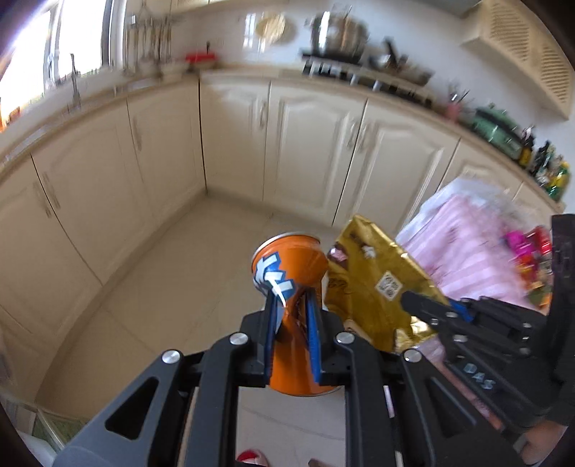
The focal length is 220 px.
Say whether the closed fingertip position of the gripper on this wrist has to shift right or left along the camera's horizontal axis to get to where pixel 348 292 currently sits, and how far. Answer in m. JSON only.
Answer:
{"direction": "right", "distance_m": 0.048}

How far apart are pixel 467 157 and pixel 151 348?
4.816ft

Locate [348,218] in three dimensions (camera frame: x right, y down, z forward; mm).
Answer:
(293, -107, 1078)

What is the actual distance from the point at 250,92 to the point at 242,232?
71.2cm

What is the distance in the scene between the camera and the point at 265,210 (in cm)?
127.6

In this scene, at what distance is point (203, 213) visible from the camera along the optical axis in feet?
4.075

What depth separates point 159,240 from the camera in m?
1.059

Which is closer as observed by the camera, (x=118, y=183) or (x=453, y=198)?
(x=453, y=198)

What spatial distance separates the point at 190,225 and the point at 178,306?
0.511 meters

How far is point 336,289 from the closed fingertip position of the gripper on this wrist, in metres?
0.057

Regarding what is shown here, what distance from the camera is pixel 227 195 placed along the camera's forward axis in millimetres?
1297

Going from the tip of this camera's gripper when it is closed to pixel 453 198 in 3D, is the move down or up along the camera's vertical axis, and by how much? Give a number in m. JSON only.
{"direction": "up", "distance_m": 0.108}

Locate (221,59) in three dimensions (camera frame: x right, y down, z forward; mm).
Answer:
(-505, -1343, 1176)

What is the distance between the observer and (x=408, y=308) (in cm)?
13.9

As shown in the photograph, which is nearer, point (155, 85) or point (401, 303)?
point (401, 303)

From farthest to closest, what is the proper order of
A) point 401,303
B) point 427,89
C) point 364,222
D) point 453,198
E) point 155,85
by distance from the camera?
point 427,89 → point 155,85 → point 453,198 → point 364,222 → point 401,303

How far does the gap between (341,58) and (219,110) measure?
64.8cm

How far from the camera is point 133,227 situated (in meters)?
0.837

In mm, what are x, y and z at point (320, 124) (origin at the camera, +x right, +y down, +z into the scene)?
(128, -476, 815)

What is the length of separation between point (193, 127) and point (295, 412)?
4.430ft

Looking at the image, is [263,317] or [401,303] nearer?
[263,317]

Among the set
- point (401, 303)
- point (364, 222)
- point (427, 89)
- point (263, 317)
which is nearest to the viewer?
point (263, 317)

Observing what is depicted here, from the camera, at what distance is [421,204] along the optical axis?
863mm

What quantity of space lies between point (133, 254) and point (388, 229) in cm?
126.3

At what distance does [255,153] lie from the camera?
40.36 inches

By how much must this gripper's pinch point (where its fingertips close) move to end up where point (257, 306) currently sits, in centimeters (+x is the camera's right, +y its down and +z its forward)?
(-13.2, 23.7, 75.0)

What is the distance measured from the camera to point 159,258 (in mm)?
975
